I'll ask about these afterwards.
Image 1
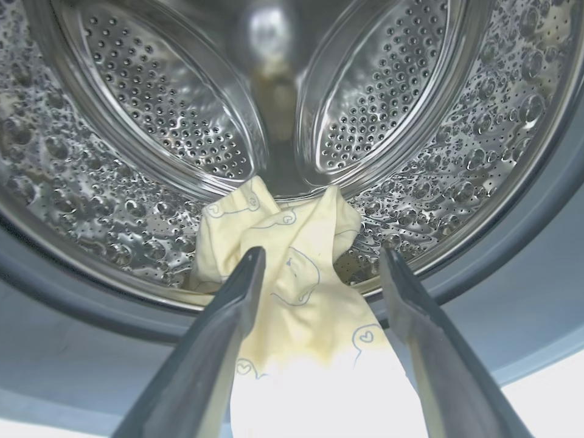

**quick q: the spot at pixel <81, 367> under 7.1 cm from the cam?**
nope

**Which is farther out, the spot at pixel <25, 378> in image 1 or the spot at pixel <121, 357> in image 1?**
the spot at pixel <121, 357> in image 1

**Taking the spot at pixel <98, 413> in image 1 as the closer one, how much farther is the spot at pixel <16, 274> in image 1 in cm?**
2.6 cm

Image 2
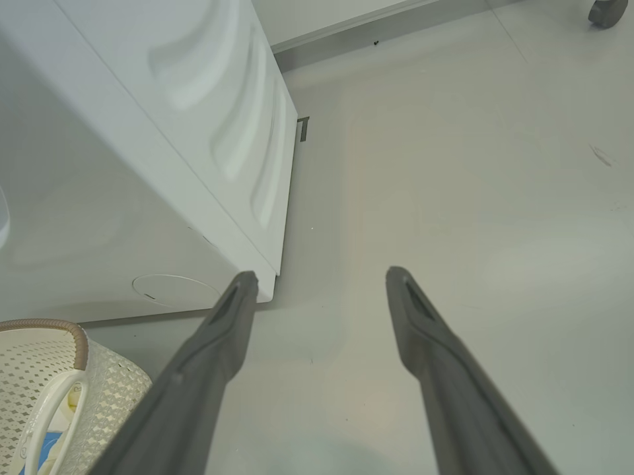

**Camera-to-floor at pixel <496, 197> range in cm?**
49.4 cm

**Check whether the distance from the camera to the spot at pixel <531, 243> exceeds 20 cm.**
yep

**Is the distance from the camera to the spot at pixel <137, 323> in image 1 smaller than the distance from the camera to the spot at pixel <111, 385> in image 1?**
nope

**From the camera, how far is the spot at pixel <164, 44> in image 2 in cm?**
34.2 cm

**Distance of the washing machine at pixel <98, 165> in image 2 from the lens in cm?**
26.9 cm

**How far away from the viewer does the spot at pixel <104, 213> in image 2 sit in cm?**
31.6 cm

